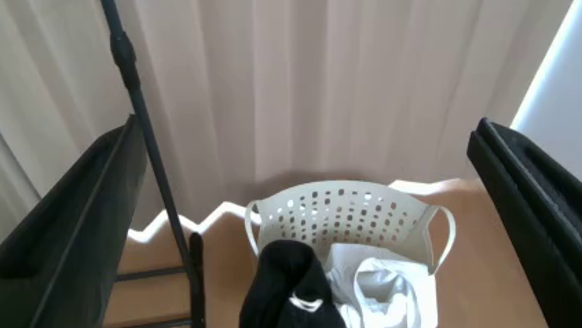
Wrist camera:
Find how much deeper the spot at pixel column 136, row 276 is than the spot at pixel column 190, row 4 in this image. I need it in millimetres.
380 millimetres
Say the depth of the spot at pixel column 518, row 37. I need it in millimetres.
1132 millimetres
How far off is the spot at pixel column 30, row 182 from whoever took this picture (millimetres)?
1143 millimetres
How far is the spot at pixel column 544, row 70 from where the picture was taken (millimetres)?
1230 millimetres
The spot at pixel column 160, row 144 — depth (millimetres)?
1165 millimetres
Work out how far the spot at pixel column 160, row 144 is from the spot at pixel column 300, row 257. I need it in millimetres.
487 millimetres
From where this photo was taken, how far away is the spot at pixel column 300, row 257 (millimetres)?
955 millimetres
How far off is the spot at pixel column 190, row 4 from the spot at pixel column 30, row 182 (millimetres)?
636 millimetres
